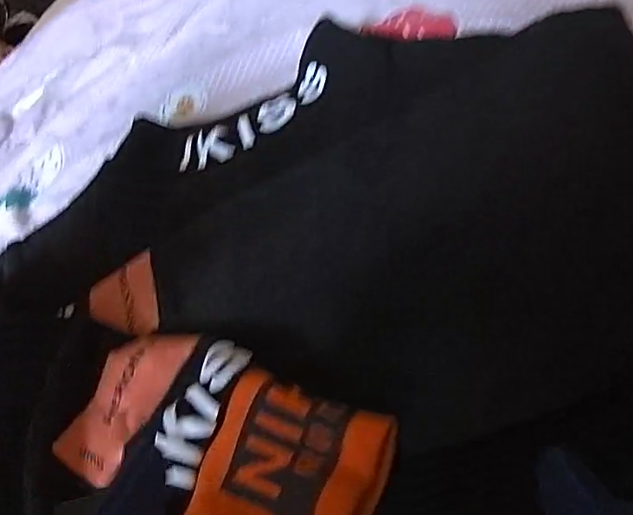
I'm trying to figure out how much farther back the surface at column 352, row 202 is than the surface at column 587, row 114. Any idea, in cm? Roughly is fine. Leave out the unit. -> 4
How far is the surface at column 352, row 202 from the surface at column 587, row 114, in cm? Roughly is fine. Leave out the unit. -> 10
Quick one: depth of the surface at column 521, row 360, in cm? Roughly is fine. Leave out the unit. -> 14
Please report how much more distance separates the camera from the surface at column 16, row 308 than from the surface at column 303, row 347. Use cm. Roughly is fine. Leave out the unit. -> 9
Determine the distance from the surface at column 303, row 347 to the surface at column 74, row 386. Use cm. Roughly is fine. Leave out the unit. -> 11
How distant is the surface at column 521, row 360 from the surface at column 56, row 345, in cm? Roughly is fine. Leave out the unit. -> 21
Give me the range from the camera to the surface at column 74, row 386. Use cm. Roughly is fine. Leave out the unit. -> 21
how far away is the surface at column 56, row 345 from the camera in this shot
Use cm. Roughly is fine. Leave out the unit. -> 23
